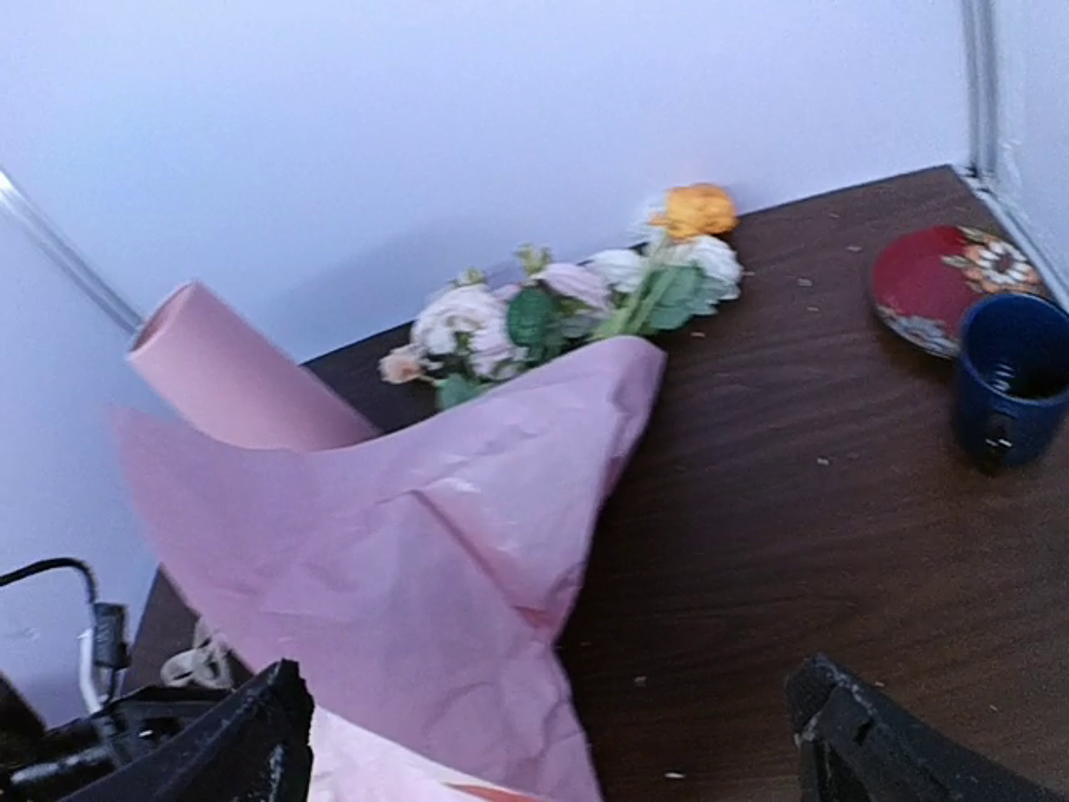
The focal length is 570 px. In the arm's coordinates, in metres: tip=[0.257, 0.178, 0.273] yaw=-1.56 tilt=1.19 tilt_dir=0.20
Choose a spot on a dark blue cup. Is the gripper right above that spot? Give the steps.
Dark blue cup: pixel (1011, 380)
Going straight down, the gripper lands at: (747, 762)
Gap right in the image ≈ 0.241 m
Gap up in the image ≈ 0.185 m
Image right, in the arm's axes = (cos(yaw), sin(yaw)) = (cos(-1.56), sin(-1.56)) = (0.011, -1.000)
Image up, in the arm's axes = (-sin(yaw), cos(yaw)) = (1.000, 0.011)
Move = gap right * image right + gap up * image up = 0.241 * (0.011, -1.000) + 0.185 * (1.000, 0.011) = (0.188, -0.239) m
Target = tip + move = (0.257, 0.178) + (0.188, -0.239) = (0.445, -0.061) m
Distance to move = sqrt(0.188^2 + (-0.239)^2) = 0.304 m
Lined up (within 0.02 m)? 0.304 >= 0.02, so no
